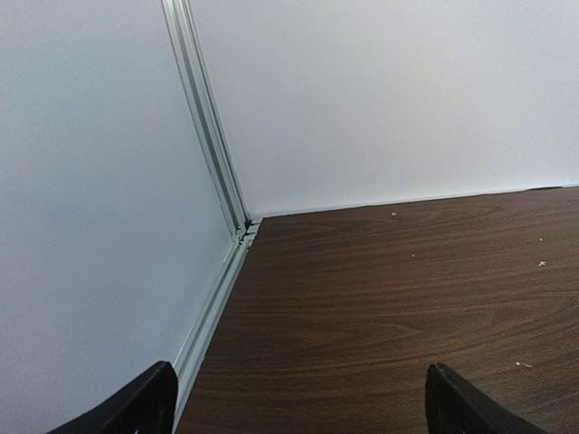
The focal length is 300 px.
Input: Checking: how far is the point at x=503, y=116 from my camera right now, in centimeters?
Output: 37.4 cm
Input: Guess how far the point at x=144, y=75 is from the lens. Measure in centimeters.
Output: 30.1 cm
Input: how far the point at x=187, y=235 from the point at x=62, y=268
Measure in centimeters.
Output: 19.7 cm
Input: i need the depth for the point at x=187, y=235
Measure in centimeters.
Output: 37.6 cm
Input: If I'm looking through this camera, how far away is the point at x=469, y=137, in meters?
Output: 0.401 m
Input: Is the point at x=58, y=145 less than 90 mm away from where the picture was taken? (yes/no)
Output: no
